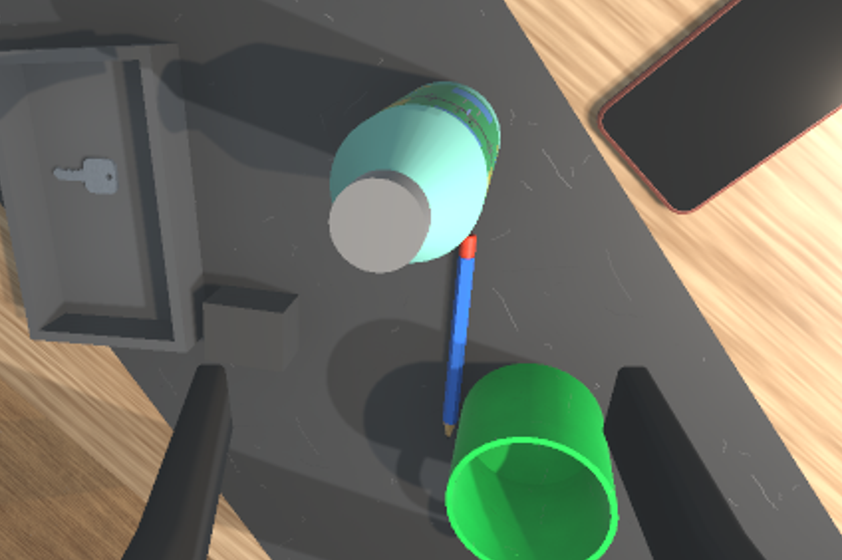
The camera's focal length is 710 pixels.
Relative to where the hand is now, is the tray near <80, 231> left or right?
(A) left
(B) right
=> (A) left
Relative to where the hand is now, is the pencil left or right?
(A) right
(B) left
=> (A) right
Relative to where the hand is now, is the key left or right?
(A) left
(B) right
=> (A) left
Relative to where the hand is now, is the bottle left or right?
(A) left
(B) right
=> (B) right
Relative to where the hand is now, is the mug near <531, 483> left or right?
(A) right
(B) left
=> (A) right
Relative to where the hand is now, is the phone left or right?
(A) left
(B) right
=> (B) right
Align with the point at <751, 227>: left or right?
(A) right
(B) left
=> (A) right
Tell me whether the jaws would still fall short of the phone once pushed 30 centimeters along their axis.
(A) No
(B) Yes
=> (A) No
